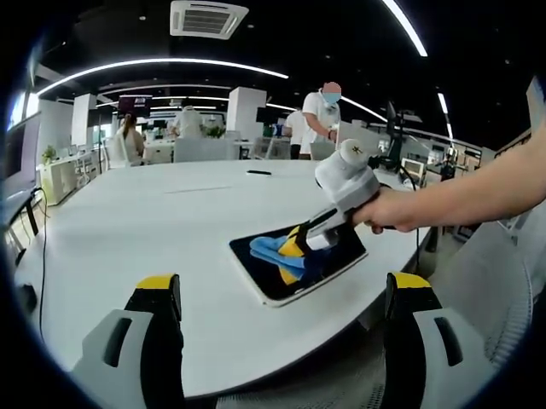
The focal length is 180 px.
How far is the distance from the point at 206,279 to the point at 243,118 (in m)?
4.709

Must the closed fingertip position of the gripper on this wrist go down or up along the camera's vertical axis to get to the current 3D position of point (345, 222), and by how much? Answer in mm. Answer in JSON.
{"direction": "up", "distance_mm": 27}

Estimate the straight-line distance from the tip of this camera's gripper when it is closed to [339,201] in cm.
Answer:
12.0

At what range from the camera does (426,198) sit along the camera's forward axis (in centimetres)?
17.0

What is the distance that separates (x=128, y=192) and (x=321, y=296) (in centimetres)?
78.8

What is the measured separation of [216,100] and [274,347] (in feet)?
21.725

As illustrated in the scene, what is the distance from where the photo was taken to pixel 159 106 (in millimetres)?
4210

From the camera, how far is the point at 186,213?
0.450 meters

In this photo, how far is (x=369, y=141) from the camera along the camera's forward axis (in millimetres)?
1483

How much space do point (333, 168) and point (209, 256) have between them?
251mm

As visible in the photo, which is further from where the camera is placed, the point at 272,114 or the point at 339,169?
the point at 272,114

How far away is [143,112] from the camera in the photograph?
3764 mm

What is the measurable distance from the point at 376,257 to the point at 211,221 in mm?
398

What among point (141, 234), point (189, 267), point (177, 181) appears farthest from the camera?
point (177, 181)

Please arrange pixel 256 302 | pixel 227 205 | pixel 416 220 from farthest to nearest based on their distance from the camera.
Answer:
pixel 227 205 → pixel 256 302 → pixel 416 220

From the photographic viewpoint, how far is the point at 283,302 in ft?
0.707

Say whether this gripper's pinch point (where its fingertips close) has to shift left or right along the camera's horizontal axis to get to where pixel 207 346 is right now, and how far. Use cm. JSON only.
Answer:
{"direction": "left", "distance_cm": 8.0}

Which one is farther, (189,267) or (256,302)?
(189,267)

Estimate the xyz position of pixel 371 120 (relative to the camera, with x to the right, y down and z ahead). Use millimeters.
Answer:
(2810, -2688, 4867)

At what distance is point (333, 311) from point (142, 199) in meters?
0.660

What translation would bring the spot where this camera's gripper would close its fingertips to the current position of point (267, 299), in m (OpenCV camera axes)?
(-0.019, 0.077, 0.094)

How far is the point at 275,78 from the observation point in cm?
395.7

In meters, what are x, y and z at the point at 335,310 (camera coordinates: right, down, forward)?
(0.071, 0.146, 0.210)

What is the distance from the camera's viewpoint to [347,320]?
19.1cm

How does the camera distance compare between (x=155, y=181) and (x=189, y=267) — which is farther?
(x=155, y=181)

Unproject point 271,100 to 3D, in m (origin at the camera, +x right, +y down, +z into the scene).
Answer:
(-0.375, -3.225, 4.929)

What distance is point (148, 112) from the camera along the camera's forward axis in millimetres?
3860
